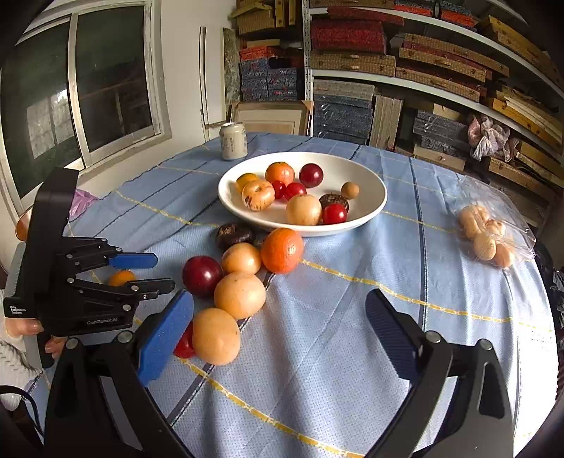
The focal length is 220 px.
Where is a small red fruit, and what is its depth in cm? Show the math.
Position in the image: (333, 214)
Opposite edges: (322, 213), (347, 213)
Span in the image = 347 - 322 = 25 px
Physical span: about 2.9 cm
Distance from the camera = focal length * physical span / span in the image = 220 * 2.9 / 25 = 25.5 cm
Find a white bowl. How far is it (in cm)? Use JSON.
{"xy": [339, 171], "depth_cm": 39.1}
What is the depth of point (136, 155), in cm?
103.7
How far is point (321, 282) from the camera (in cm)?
21.5
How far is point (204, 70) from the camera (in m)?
1.17
